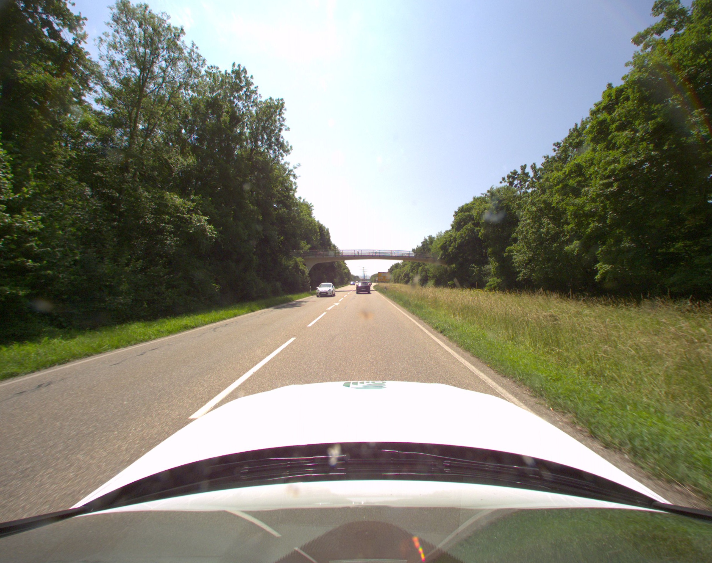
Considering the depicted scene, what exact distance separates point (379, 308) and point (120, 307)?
37.3ft

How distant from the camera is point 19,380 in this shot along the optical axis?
4527mm

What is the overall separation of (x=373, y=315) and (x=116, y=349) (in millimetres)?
8483

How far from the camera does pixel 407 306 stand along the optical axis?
14.7 meters

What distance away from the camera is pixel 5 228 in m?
6.82

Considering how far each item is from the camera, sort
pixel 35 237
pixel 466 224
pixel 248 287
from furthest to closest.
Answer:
pixel 466 224, pixel 248 287, pixel 35 237

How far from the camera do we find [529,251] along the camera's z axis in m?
24.6

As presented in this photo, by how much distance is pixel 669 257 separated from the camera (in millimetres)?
14580

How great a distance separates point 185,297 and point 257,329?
8.20 m

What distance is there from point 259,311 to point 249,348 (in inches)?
363

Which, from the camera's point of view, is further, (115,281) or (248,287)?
(248,287)

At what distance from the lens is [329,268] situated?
241ft

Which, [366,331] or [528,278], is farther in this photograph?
[528,278]

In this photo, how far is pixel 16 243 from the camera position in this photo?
777 centimetres

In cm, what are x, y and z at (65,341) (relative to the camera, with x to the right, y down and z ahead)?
(-743, 152, 670)

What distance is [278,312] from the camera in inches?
560

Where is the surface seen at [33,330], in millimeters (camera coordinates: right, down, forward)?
(-9144, 1386, 7429)

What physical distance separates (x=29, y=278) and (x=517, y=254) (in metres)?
31.7

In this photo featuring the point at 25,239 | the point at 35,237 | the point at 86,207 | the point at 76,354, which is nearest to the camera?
the point at 76,354

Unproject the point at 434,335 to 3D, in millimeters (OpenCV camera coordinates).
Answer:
(2069, 1545, 7477)

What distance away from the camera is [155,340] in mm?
7546

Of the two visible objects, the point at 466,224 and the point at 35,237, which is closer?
the point at 35,237

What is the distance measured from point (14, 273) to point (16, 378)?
471 cm
